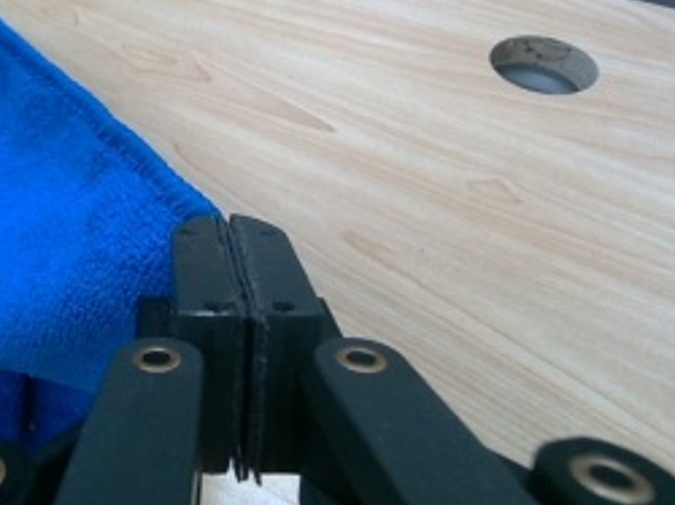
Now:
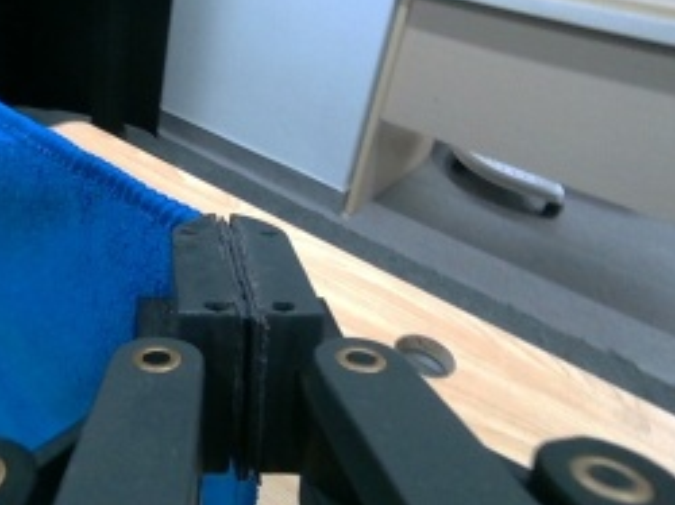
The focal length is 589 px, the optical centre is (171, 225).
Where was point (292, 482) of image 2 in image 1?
[340, 291]
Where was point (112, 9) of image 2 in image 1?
out of view
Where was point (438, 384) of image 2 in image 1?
[575, 103]
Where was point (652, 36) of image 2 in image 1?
out of view
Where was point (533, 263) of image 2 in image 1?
out of view
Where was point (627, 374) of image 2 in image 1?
out of view
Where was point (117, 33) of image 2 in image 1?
out of view
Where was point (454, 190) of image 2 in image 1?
out of view
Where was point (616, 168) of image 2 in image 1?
out of view
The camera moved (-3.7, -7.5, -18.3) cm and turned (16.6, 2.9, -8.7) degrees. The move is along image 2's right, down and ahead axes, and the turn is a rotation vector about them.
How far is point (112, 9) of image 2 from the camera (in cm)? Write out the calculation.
Match in image 1: out of view, so can't triangulate
Estimated depth ≈ 162.6 cm
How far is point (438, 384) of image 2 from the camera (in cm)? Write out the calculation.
Match in image 1: (575, 103)
Lens distortion: small
Corrected for the turn = (575, 103) rotated by (-16.6, -2.9, 8.7) degrees = (532, 334)
Shift in x = 532 − 438 = 94 px
Pixels from centre = 532 − 171 = 361 px
Depth = (focal length × move right − pixels from centre × move ahead) ÷ shift = (589 × (-3.7) − 361 × (-18.3)) ÷ 94 = (-2179.3 − (-6606.3)) ÷ 94 = 4427 ÷ 94 = 47.1 cm
